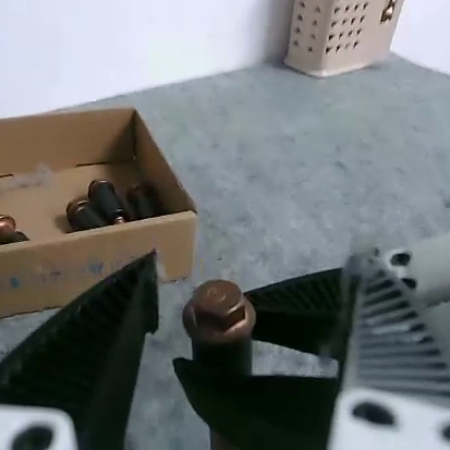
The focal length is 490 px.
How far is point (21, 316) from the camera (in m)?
0.280
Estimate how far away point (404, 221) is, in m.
0.359
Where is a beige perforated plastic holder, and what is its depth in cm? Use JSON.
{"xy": [349, 13], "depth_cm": 60.5}
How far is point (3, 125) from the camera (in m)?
0.376
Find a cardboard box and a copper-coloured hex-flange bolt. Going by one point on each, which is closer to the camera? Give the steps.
Cardboard box: at (20, 167), depth ≈ 39.9 cm
Copper-coloured hex-flange bolt: at (82, 216), depth ≈ 34.1 cm
Depths: 34.1 < 39.9
Closer: copper-coloured hex-flange bolt
